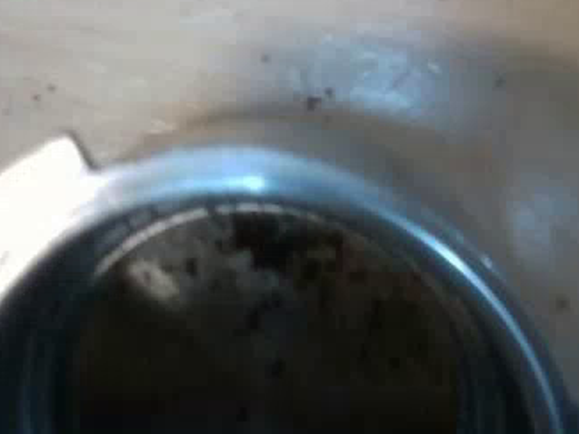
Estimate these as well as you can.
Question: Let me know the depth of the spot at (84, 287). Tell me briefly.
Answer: The depth at the spot at (84, 287) is 0.12 m.

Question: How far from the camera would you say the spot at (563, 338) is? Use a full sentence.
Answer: Judging by eye, the spot at (563, 338) is 0.13 m from the camera.

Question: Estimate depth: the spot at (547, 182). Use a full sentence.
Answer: The estimated depth of the spot at (547, 182) from the camera is 0.13 m.

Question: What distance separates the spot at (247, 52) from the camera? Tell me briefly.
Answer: The depth of the spot at (247, 52) is 0.13 m.

